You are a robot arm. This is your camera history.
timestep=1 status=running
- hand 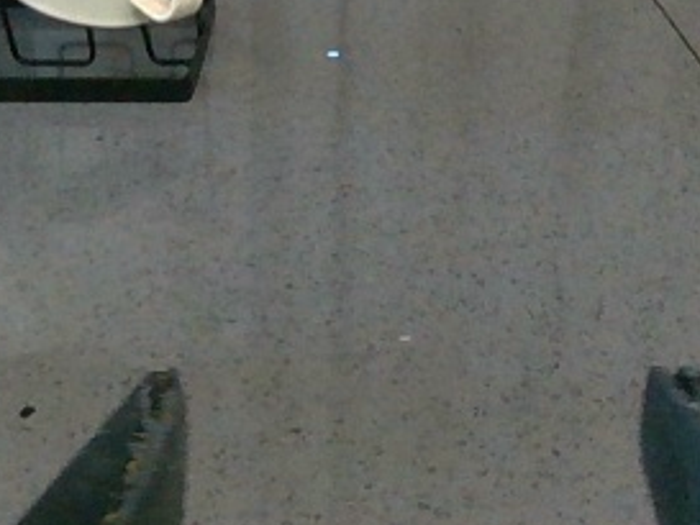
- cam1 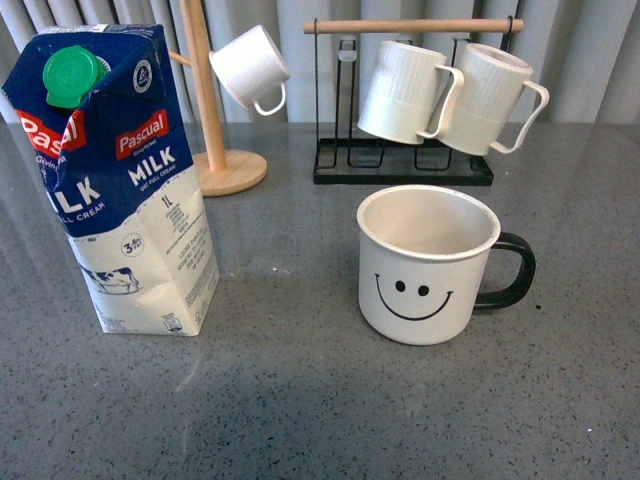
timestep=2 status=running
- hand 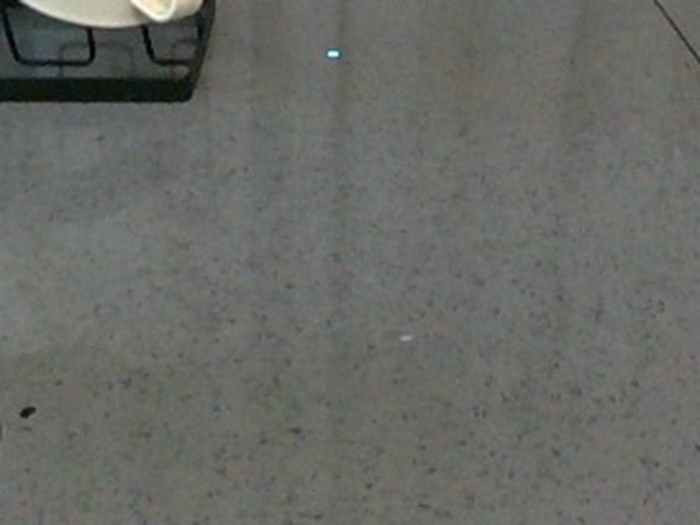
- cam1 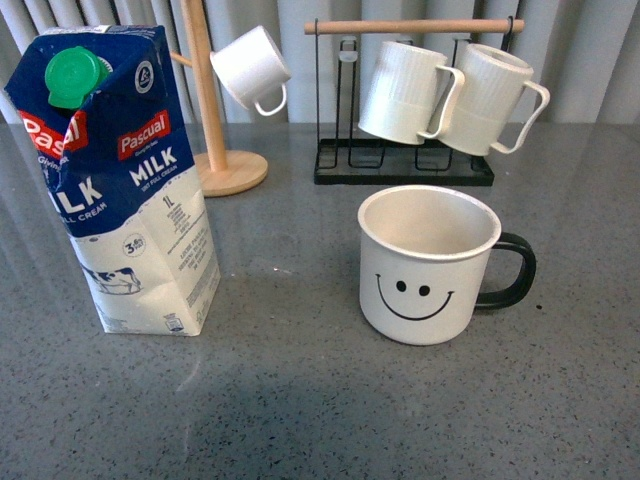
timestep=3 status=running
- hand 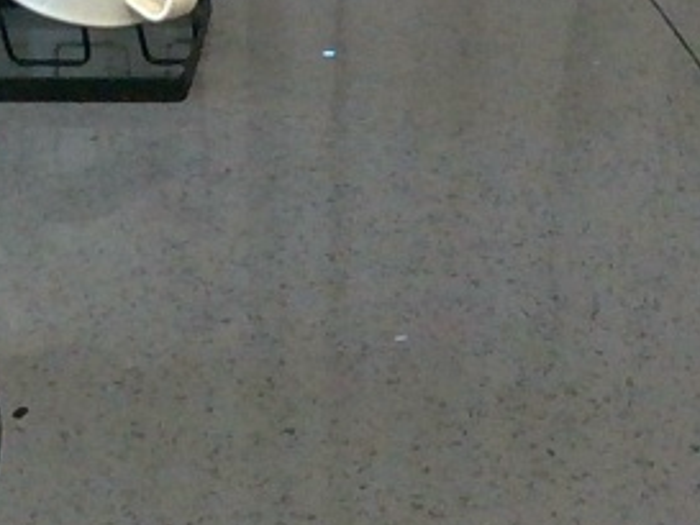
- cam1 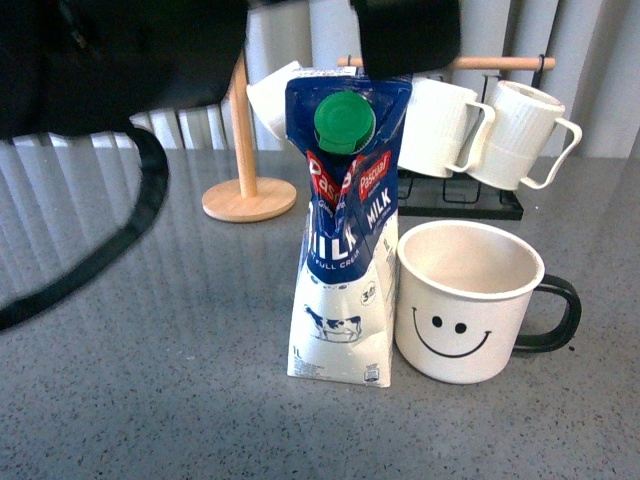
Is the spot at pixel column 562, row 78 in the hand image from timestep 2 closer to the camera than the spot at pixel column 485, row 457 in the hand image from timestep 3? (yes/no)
no

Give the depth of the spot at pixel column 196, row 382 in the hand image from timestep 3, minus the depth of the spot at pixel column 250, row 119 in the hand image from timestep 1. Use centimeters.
-14.9 cm

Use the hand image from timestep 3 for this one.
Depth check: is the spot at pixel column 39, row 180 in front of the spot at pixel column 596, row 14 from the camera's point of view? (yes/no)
yes

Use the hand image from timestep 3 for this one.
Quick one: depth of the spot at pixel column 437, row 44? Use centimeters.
55.0 cm

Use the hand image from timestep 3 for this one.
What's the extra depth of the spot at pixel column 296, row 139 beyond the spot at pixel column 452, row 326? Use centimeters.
10.6 cm

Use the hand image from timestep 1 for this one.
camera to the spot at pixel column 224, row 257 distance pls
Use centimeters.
38.8 cm

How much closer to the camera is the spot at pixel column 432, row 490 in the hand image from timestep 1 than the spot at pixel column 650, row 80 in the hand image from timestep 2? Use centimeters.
21.8 cm

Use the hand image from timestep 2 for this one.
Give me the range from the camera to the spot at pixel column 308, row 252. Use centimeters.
39.2 cm

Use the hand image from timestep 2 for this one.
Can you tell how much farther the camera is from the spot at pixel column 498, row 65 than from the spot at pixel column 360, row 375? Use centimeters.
19.4 cm

